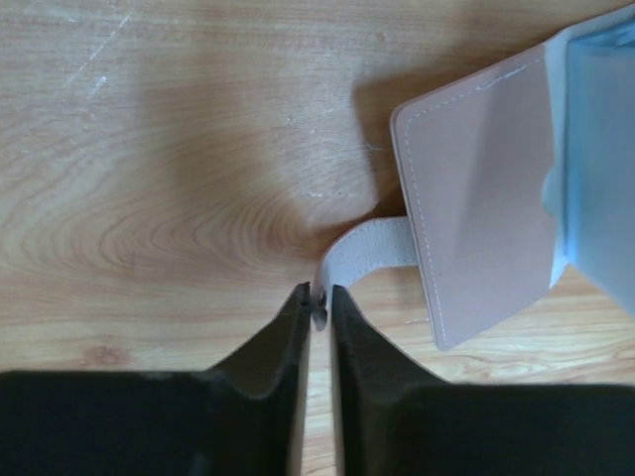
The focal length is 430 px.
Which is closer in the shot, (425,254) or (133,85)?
(133,85)

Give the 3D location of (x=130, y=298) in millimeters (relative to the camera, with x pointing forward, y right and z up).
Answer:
(153, -67, -22)

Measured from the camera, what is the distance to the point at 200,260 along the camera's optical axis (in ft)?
0.501

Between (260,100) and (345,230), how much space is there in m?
0.057

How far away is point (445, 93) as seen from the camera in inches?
5.13

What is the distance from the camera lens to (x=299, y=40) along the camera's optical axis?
126 millimetres

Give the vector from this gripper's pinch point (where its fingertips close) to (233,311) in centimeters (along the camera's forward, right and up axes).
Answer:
(1.8, -3.4, -1.0)

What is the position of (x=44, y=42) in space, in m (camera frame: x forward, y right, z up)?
(0.111, -0.070, 0.050)

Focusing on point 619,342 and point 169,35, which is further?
point 619,342

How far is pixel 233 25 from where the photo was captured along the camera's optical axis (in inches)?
4.71

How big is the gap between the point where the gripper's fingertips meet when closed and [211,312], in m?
0.045

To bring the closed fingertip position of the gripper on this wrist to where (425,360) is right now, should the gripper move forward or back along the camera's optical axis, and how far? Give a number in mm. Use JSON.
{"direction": "forward", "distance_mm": 61}

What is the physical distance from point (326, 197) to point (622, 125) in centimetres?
9.6

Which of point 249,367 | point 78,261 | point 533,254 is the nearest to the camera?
point 249,367

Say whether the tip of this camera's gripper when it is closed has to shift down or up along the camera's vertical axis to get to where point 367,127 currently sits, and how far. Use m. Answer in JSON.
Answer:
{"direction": "up", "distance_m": 0.056}

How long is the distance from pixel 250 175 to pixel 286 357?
0.075 m

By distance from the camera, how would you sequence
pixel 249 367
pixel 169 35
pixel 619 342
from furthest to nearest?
pixel 619 342 → pixel 169 35 → pixel 249 367

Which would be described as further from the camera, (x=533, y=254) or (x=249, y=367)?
(x=533, y=254)

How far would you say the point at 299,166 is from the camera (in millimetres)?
145

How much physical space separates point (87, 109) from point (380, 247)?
10.6cm

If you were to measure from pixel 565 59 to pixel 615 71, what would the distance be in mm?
20

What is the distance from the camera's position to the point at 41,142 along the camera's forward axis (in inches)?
4.80

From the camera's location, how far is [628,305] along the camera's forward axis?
0.149m

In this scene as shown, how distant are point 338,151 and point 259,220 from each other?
0.120 feet

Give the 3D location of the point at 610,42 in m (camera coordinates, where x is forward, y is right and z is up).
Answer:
(0.139, 0.096, 0.064)

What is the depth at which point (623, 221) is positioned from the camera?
0.140 m

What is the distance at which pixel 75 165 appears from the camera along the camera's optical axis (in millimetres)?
127
